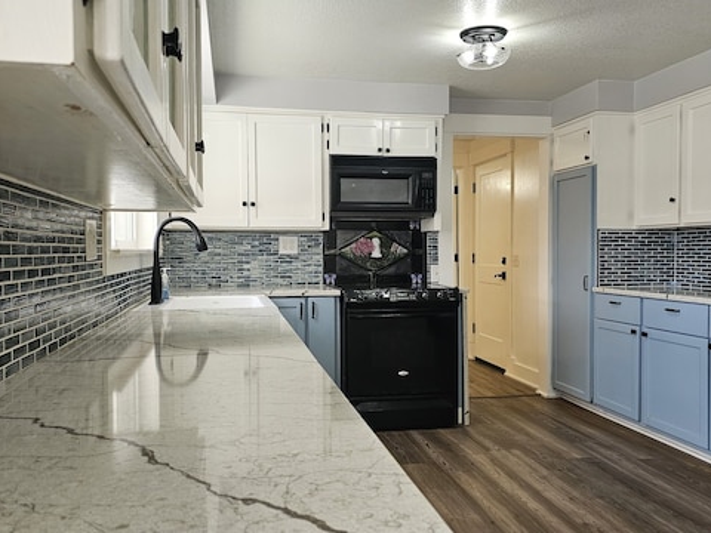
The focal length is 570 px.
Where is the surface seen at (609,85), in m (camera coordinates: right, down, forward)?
(1.67, -1.20, 3.76)

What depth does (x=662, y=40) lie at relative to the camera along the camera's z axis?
307 centimetres

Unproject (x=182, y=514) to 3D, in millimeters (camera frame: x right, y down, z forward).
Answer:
(-140, 202, 462)

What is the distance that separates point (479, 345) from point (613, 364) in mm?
2063

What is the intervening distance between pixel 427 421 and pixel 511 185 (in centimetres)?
229

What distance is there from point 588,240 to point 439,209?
1.02m

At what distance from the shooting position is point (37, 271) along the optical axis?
119cm

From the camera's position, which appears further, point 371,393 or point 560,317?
point 560,317

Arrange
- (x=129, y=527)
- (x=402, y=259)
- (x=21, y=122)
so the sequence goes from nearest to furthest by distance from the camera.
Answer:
(x=129, y=527) < (x=21, y=122) < (x=402, y=259)

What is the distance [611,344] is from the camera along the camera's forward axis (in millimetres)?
3661

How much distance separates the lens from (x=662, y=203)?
3.54 m

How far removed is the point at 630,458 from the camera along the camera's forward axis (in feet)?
9.88

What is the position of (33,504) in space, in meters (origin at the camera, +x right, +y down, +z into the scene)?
(-0.28, 0.20, 0.49)

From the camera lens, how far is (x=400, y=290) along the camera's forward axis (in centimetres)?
345

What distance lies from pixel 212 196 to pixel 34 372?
2.62 meters

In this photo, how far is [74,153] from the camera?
0.79 m

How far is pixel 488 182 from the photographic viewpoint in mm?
5303

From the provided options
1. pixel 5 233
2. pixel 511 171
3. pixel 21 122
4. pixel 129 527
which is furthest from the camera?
pixel 511 171

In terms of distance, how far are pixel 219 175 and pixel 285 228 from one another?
0.53 meters

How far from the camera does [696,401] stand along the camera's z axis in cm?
298

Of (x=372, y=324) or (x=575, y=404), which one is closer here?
(x=372, y=324)

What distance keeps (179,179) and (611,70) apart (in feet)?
10.6

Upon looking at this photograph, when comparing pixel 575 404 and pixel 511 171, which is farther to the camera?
pixel 511 171
